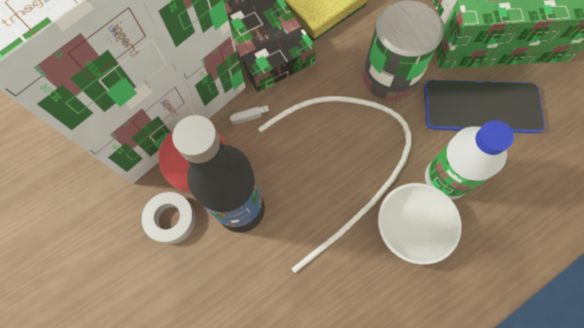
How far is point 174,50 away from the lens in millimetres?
395

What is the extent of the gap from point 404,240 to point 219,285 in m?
0.223

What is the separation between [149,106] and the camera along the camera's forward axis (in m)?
0.427

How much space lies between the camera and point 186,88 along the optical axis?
1.488 ft

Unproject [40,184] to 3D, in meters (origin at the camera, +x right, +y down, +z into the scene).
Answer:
(-0.323, 0.026, 0.516)

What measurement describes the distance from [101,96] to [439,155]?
35.8 centimetres

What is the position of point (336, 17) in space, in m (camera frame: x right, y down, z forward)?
(0.061, -0.203, 0.565)

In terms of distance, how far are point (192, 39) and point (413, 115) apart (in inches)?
11.65

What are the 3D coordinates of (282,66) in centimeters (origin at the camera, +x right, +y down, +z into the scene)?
(-1.2, -12.6, 52.9)

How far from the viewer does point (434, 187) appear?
488mm

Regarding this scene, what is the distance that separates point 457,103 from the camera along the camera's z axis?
0.532m

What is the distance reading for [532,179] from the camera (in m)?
0.504

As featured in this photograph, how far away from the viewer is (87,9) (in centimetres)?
29.4

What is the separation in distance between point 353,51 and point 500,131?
252 millimetres

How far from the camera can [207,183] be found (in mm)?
332

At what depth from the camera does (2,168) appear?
525mm
